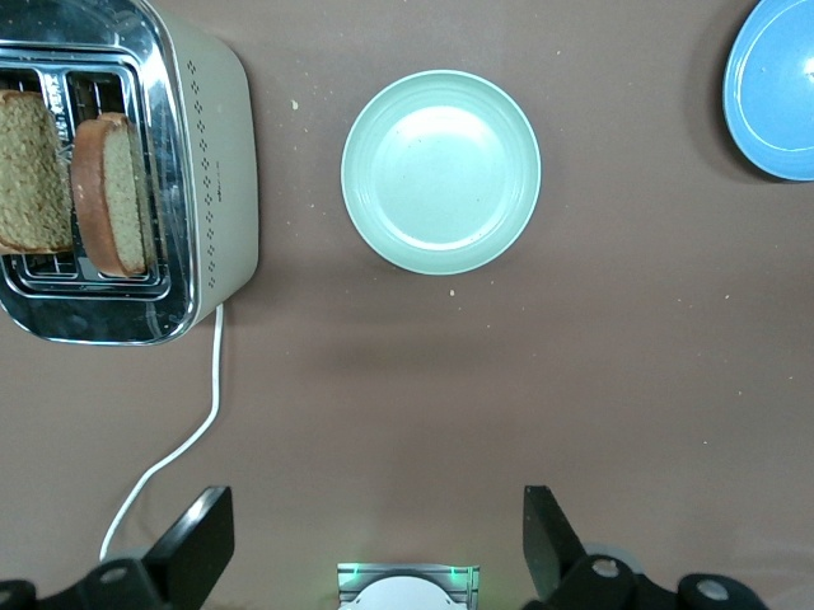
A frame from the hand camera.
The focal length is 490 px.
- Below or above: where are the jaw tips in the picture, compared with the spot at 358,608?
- above
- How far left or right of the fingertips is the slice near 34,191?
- left: 9.8 inches
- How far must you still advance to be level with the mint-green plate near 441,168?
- 14.1 inches
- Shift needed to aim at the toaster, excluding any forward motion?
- left: 7.5 inches and up: 8.3 inches
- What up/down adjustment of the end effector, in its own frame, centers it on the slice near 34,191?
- up: 5.1 inches
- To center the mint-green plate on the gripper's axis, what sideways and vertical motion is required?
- right: 1.6 inches and up: 7.0 inches
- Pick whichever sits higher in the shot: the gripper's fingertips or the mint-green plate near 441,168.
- the mint-green plate near 441,168
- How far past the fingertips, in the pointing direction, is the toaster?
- 6.6 inches
